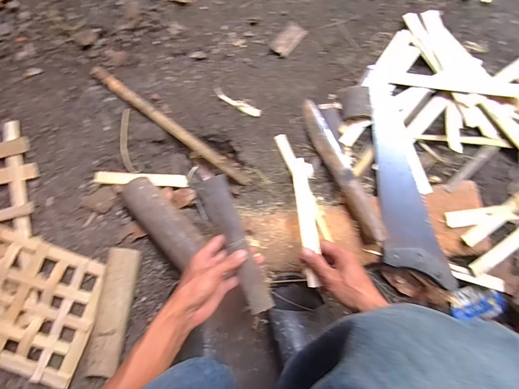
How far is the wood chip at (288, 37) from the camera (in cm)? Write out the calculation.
Endpoints: (299, 25), (275, 53)
Actual size ≈ 7.6 cm
Apparent size = √((299 − 275)² + (53 − 25)²) = 37 px
Focal length ≈ 310 px
Distance from the camera = focal length × actual size ÷ apparent size = 310 × 7.6 ÷ 37 = 63.7 cm
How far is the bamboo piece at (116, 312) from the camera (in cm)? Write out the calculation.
Endpoints: (127, 248), (98, 377)
Actual size ≈ 24.4 cm
Apparent size = √((127 − 98)² + (377 − 248)²) = 132 px
Distance from the camera = focal length × actual size ÷ apparent size = 310 × 24.4 ÷ 132 = 57.3 cm
